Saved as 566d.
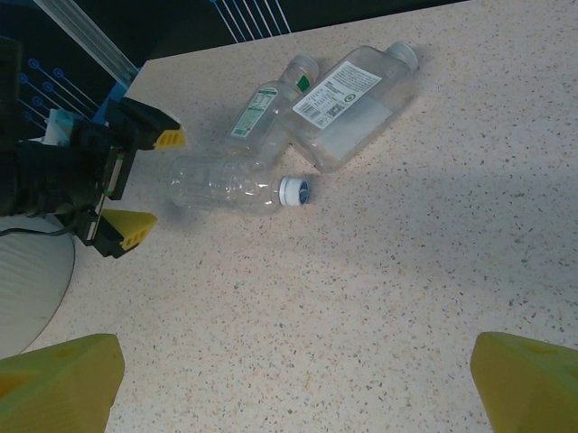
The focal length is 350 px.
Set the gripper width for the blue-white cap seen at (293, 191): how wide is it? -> Approximately 1.3 inches
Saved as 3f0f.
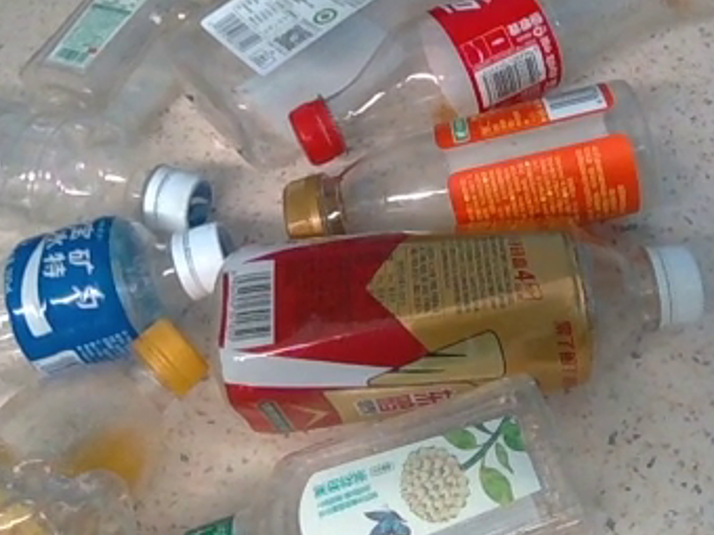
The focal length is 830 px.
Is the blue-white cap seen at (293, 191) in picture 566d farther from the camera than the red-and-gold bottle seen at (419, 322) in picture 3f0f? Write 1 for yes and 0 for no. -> 1
